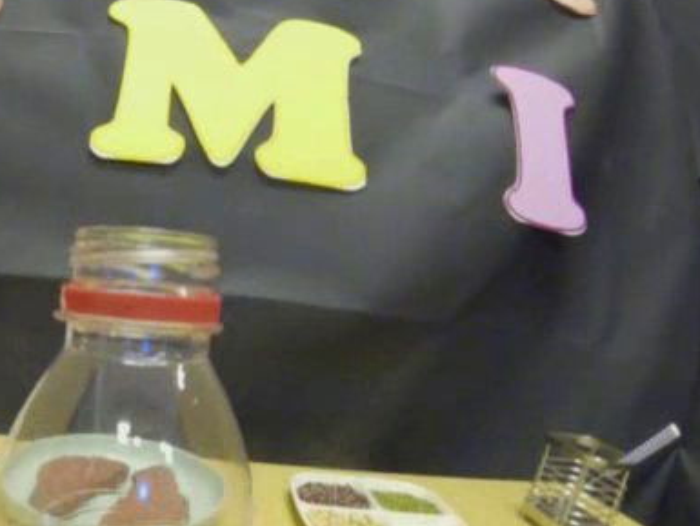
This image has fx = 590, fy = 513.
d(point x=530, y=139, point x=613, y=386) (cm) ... 46.6
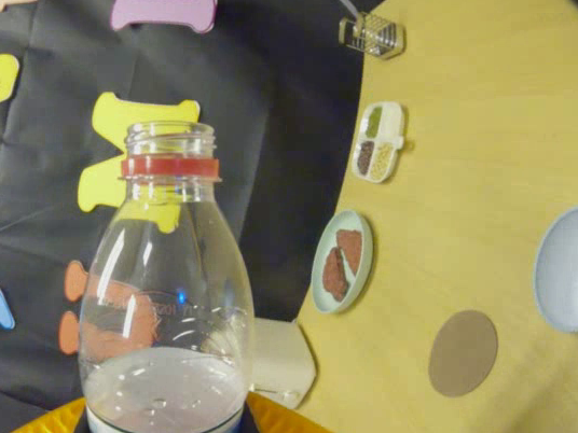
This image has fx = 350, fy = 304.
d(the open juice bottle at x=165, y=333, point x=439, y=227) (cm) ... 38.7
